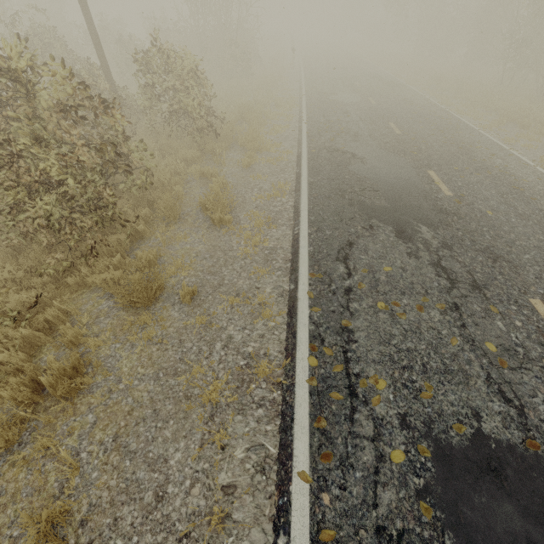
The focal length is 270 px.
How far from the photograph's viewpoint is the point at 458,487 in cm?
262

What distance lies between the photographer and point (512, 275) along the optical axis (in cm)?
471

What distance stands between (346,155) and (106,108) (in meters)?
6.73

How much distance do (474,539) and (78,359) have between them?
457cm

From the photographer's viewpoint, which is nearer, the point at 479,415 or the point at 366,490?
the point at 366,490

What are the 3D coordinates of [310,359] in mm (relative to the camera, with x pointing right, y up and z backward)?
(521, -1174, -3664)

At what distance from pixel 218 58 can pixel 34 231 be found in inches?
846

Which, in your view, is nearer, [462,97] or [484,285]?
[484,285]

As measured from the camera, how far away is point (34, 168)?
4.83m

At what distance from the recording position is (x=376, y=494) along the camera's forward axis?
8.55 feet

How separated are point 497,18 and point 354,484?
33.1 metres

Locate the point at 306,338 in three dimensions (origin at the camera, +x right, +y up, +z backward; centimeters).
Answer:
(50, -96, -392)

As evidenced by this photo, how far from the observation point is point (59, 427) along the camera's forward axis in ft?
10.5

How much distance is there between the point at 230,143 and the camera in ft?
33.6

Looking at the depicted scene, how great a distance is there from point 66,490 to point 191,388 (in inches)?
57.9

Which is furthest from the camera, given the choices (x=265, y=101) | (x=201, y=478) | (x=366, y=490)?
(x=265, y=101)

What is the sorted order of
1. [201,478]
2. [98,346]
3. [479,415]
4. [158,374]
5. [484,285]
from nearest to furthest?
[201,478]
[479,415]
[158,374]
[98,346]
[484,285]

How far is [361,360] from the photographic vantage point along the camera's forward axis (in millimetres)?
3615

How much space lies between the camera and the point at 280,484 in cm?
276

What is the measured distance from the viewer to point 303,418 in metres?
3.14

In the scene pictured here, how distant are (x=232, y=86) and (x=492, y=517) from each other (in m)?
19.5

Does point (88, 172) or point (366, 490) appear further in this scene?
point (88, 172)
